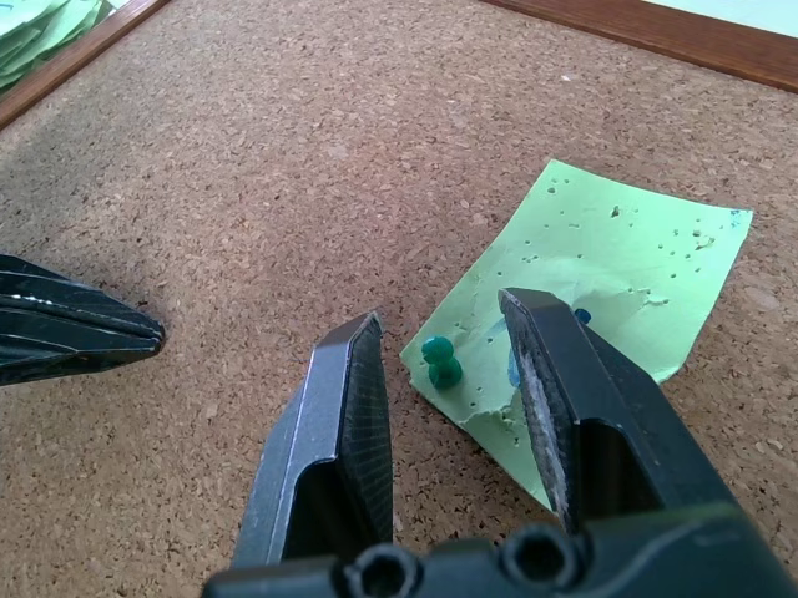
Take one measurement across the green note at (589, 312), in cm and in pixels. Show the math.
Physical span ~ 5.2 cm
Endpoints: (495, 239), (671, 376)
Span in the image = sqrt((671 - 495)**2 + (376 - 239)**2) = 223 px
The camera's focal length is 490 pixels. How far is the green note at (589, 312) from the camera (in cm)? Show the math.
Depth = focal length * physical span / span in the image = 490 * 5.2 / 223 = 11.4 cm
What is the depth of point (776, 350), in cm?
10.4
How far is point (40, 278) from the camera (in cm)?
12.9
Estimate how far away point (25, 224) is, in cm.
17.4
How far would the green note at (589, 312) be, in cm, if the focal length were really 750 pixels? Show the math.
Depth = focal length * physical span / span in the image = 750 * 5.2 / 223 = 17.5 cm
